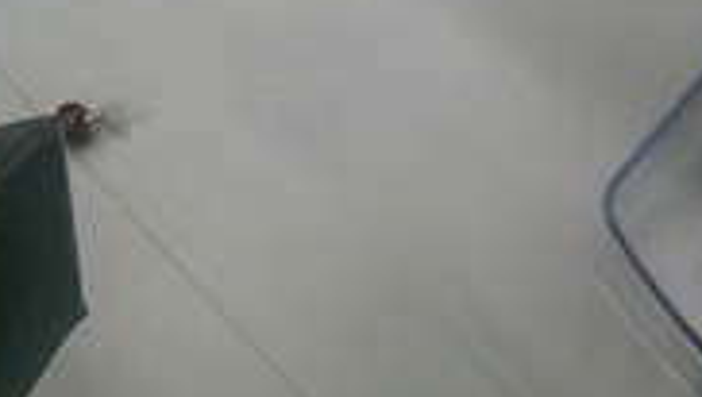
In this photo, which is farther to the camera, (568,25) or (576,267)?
(568,25)

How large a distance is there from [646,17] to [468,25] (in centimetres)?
4.6

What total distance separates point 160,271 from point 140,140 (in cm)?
3.4

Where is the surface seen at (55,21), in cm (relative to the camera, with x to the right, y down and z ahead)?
(-8.0, -4.8, 22.7)

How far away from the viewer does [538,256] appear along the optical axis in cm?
19.1

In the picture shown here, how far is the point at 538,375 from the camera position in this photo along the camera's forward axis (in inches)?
7.21

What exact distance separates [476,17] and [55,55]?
0.365 ft

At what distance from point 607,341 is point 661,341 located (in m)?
0.012

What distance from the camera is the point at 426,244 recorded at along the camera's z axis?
0.640ft

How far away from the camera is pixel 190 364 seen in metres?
0.192

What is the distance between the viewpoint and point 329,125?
0.682ft

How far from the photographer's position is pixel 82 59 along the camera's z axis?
222 millimetres

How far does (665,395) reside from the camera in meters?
0.179

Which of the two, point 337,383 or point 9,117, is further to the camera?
point 9,117

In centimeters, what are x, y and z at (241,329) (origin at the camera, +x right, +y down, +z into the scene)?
(-2.4, 2.9, 19.4)

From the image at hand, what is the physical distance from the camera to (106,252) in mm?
203

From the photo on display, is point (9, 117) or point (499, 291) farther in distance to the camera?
point (9, 117)

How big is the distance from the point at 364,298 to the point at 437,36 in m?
0.070

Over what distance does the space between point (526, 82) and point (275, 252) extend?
74mm

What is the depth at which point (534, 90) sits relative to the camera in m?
0.205

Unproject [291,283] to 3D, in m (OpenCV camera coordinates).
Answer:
(-0.013, 0.019, 0.196)
